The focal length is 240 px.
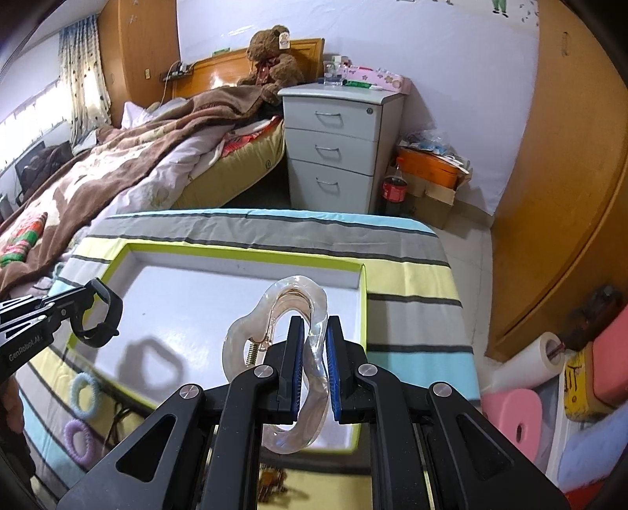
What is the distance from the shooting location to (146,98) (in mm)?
1259

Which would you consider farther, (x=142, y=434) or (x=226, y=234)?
(x=226, y=234)

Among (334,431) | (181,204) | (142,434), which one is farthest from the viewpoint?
(181,204)

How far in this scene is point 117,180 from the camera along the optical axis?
1.840 ft

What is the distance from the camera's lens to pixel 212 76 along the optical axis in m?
1.222

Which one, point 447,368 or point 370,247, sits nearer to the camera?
point 447,368

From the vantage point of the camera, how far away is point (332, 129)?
771 millimetres

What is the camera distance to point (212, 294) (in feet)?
0.718

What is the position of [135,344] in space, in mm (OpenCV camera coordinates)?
(-170, 78, 176)

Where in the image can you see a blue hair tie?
(84, 394)

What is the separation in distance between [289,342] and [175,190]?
0.658m

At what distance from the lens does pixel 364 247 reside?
261 mm

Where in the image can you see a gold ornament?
[271, 485]

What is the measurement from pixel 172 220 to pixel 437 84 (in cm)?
118.9

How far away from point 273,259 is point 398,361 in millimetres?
139

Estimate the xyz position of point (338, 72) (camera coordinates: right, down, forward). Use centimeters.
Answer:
(11.5, -84.6, 81.8)

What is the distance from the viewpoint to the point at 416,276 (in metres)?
0.233

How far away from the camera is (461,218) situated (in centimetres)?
111.4

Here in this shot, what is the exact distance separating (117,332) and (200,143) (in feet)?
2.425

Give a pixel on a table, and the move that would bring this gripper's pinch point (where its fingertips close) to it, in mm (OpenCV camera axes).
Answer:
(412, 275), offset (102, -25, 104)
